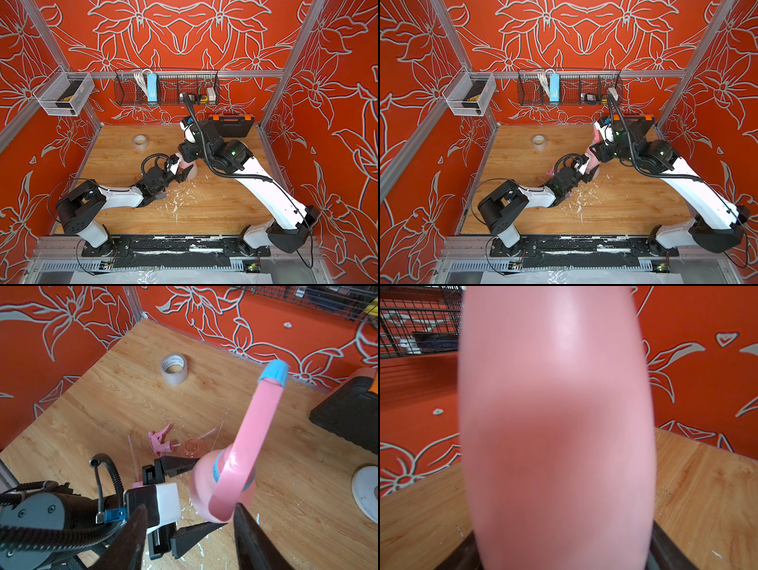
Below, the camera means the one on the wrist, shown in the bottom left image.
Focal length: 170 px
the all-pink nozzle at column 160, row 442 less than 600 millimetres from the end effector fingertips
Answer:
Yes.
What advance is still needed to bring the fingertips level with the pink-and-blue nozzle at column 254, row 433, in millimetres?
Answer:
Approx. 20 millimetres.
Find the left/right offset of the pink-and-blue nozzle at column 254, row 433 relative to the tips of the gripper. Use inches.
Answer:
It's 1.4 inches right.
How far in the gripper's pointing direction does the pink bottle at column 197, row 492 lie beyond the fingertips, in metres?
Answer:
Close to 0.072 metres.
